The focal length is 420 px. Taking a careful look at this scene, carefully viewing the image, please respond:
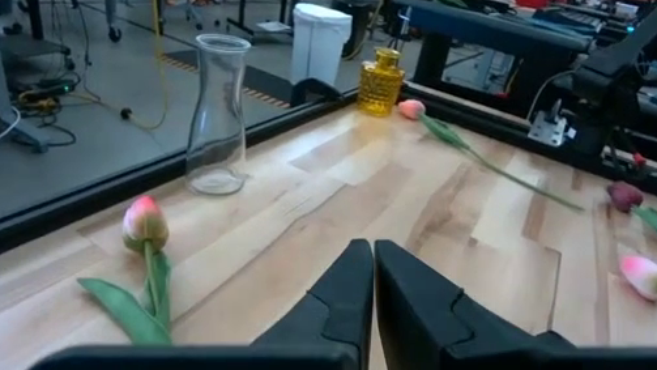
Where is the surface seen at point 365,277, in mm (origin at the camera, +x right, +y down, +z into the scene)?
(7, 18, 81)

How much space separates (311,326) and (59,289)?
0.288 m

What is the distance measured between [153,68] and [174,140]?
1270 millimetres

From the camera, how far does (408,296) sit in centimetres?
7.4

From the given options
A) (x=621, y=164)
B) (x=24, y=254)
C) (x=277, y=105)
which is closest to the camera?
(x=24, y=254)

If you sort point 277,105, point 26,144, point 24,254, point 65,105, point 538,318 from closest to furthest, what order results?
point 24,254
point 538,318
point 26,144
point 65,105
point 277,105

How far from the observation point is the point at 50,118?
229.6 cm

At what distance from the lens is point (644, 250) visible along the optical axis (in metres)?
0.464

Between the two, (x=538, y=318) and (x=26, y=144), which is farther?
(x=26, y=144)

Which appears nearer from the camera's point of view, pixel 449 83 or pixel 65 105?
pixel 449 83

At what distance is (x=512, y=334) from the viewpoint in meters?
0.061

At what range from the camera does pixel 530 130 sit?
27.32 inches

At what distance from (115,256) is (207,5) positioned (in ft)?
19.143

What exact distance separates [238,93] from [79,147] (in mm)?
2065

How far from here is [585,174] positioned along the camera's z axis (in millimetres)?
630

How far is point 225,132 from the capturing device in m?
0.390

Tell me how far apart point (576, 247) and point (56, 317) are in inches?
18.51

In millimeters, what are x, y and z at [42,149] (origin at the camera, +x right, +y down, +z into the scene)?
(-1339, -165, 1986)

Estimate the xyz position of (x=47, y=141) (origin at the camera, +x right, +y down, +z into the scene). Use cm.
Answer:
(-135.1, -20.8, 204.2)

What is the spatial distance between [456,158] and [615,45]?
0.290 m

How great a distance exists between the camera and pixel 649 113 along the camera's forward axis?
0.858 m

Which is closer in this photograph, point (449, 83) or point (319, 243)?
point (319, 243)

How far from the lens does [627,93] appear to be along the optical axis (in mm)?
588
